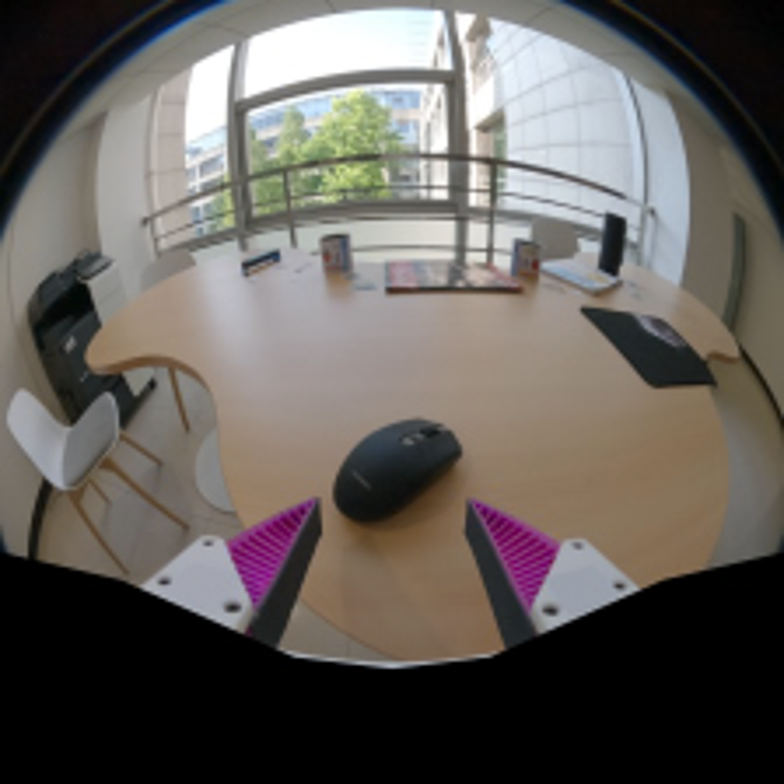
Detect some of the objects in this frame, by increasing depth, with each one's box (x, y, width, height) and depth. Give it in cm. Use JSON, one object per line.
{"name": "black computer mouse", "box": [332, 420, 130, 102], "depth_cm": 21.1}
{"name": "mug", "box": [511, 238, 31, 38], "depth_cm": 57.9}
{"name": "book", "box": [385, 259, 137, 35], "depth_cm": 60.7}
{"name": "mug", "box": [318, 234, 36, 36], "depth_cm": 64.0}
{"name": "book", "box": [539, 259, 84, 35], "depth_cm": 67.2}
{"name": "book", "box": [242, 252, 38, 24], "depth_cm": 78.8}
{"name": "white chair", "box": [140, 248, 56, 182], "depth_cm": 120.7}
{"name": "white chair", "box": [532, 217, 46, 42], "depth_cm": 130.4}
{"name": "green tree", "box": [252, 108, 56, 106], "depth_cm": 146.1}
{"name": "green tree", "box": [206, 189, 28, 42], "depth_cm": 174.2}

